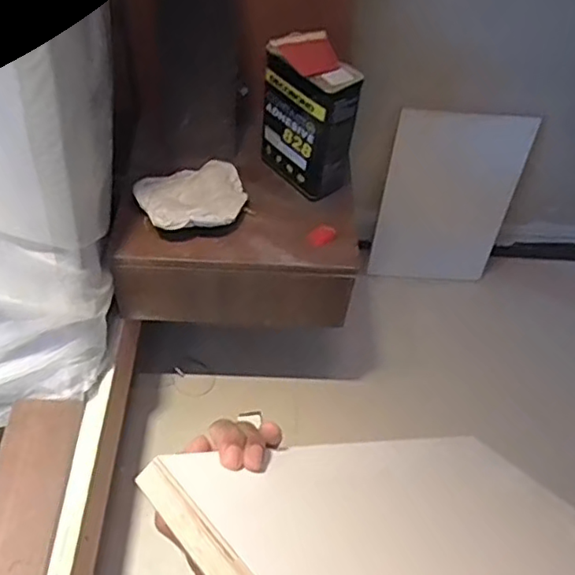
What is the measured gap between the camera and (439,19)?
51.17 inches

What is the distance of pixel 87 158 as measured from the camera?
2.858 feet

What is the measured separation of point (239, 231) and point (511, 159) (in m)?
0.772

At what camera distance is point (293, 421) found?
4.677 ft

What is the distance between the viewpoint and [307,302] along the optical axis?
117.7 centimetres

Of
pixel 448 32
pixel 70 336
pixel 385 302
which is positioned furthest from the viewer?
pixel 385 302

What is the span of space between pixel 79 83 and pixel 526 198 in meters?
1.176

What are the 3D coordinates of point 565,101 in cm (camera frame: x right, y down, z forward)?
(59.1, -39.5, 129.2)

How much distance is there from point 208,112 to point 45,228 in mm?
434

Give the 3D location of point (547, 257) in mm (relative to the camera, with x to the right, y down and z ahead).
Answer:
(733, -85, 1714)

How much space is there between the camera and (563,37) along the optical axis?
44.72 inches

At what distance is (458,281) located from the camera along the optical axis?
5.660 ft

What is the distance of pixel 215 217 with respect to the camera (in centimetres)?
105.0

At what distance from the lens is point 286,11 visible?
1.060m

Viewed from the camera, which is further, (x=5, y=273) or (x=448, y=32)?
(x=448, y=32)

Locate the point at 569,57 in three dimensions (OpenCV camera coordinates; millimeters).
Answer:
(544, -442, 1172)

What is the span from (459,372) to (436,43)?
93.1 centimetres

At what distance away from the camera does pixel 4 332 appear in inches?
37.86

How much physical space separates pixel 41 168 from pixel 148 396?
72.3 cm

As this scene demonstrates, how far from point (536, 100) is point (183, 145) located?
0.783 m

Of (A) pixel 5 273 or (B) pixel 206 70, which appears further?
(B) pixel 206 70

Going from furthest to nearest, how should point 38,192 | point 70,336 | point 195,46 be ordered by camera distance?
point 195,46 → point 70,336 → point 38,192

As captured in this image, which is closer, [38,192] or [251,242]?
[38,192]
